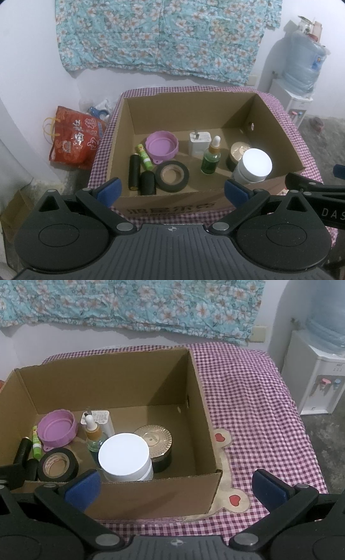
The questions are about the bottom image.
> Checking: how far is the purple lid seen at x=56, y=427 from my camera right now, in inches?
I'd estimate 14.1 inches.
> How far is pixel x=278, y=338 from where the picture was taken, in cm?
Somewhere near 97.3 centimeters.
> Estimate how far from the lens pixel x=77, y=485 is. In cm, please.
I'd say 9.6 centimeters.
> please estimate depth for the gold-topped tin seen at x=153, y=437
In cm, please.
30.7 centimeters, roughly.
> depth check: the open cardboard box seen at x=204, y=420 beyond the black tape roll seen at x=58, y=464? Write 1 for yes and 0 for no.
0
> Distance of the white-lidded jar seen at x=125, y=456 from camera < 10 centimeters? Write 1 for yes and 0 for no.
0
